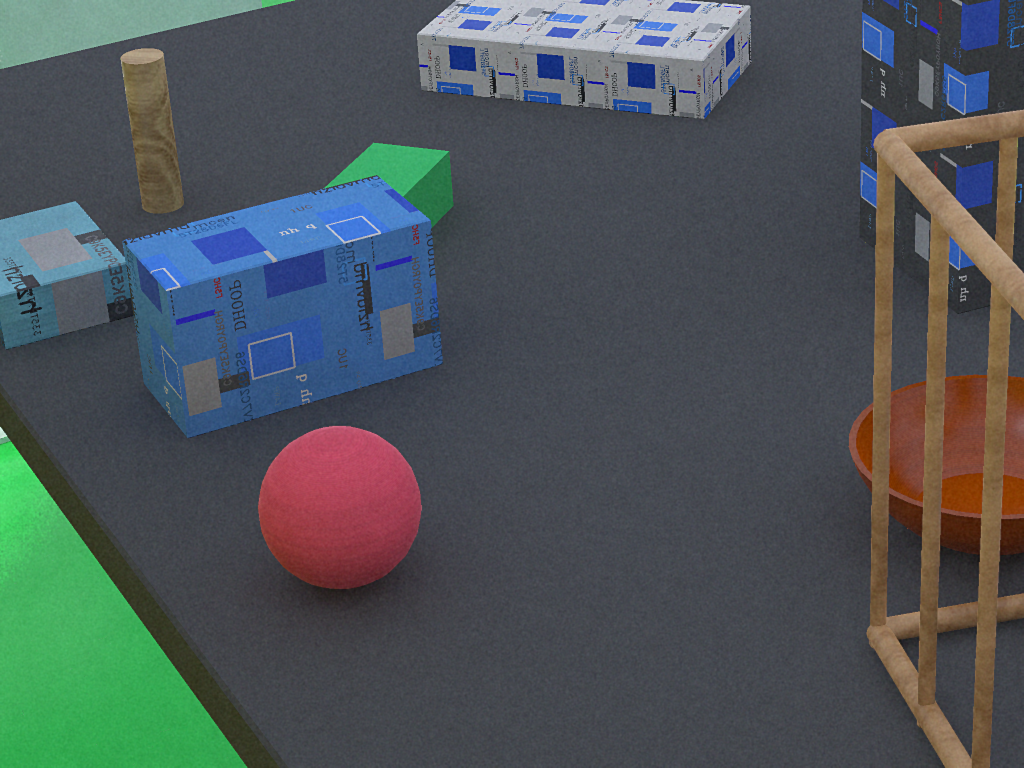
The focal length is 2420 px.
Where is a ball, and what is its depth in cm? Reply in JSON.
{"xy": [339, 507], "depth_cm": 95.9}
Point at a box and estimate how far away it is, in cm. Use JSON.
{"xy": [589, 53], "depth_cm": 141.2}
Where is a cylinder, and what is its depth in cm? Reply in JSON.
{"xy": [152, 130], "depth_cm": 131.2}
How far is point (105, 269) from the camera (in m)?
1.209
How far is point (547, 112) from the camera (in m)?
1.428
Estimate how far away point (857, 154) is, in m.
1.349
